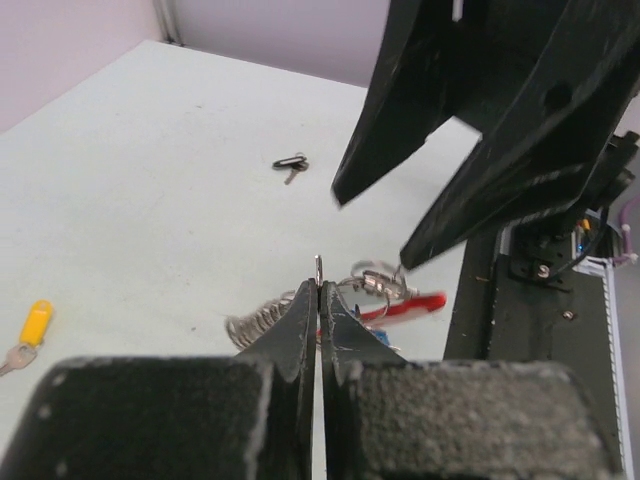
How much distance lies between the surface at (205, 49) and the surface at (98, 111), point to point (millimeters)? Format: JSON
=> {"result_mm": 336}
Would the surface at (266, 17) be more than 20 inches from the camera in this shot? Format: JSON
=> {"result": true}
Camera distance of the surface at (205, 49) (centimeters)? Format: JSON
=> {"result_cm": 86.6}
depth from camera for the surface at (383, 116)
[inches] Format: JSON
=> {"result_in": 6.8}
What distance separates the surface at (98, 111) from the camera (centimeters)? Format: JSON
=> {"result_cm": 63.1}
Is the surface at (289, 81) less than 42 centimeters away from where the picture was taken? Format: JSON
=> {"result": false}
